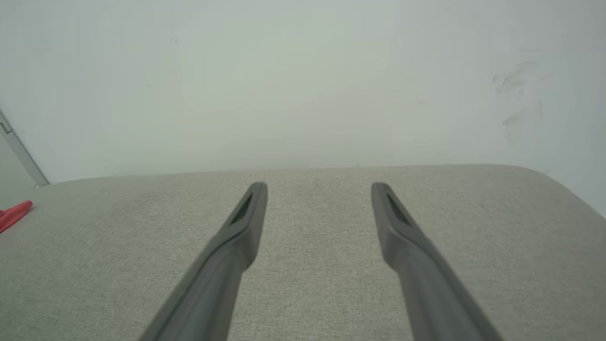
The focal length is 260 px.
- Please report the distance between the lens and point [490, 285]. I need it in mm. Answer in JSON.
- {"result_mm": 245}
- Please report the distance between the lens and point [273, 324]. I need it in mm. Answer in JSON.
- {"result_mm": 237}
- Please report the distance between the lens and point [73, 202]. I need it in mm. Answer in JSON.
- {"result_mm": 499}
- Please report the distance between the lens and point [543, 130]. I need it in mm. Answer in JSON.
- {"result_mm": 570}
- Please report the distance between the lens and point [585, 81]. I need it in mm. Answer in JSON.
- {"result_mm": 508}
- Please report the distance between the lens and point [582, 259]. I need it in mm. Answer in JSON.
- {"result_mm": 258}
